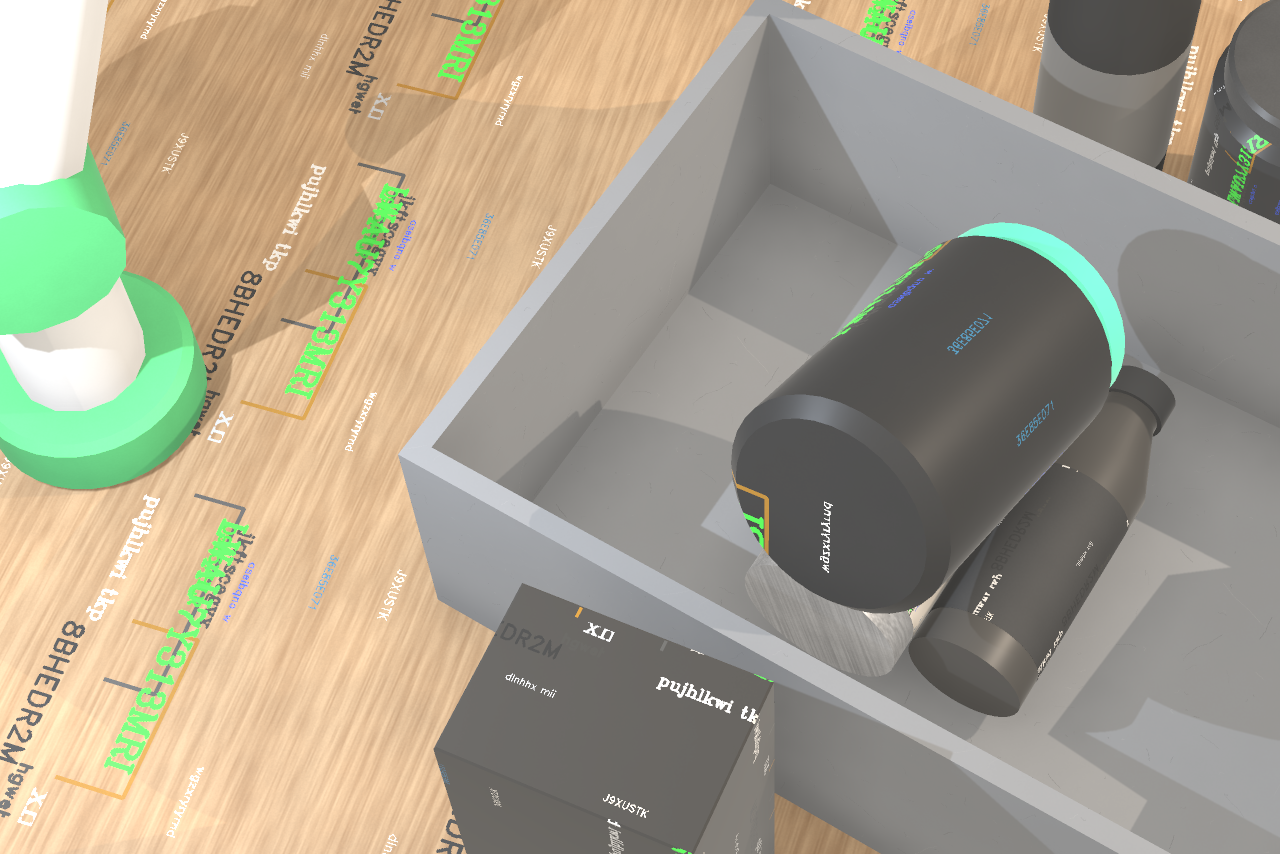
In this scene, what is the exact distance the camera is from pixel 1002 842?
834 millimetres

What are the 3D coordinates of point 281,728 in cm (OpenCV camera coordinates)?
(-14.5, 12.2, 95.3)

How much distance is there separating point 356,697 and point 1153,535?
13.14 inches

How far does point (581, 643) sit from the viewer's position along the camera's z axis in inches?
31.02

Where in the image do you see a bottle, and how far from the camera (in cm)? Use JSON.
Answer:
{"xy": [1043, 557], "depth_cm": 91.8}

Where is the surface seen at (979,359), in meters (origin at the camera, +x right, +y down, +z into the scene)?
(0.118, -0.024, 0.823)

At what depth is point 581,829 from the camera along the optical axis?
2.539 ft

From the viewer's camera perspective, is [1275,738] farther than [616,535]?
No

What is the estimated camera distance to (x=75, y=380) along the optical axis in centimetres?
97.4

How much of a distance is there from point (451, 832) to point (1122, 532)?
0.956ft

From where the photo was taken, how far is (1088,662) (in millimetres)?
947

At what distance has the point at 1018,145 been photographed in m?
0.95

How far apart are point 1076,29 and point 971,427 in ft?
0.72

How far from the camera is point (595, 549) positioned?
85.2 centimetres

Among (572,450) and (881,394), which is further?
(572,450)

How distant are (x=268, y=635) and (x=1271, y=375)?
1.400 feet

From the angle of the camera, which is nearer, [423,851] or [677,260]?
[423,851]

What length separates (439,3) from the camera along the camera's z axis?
1.15 m
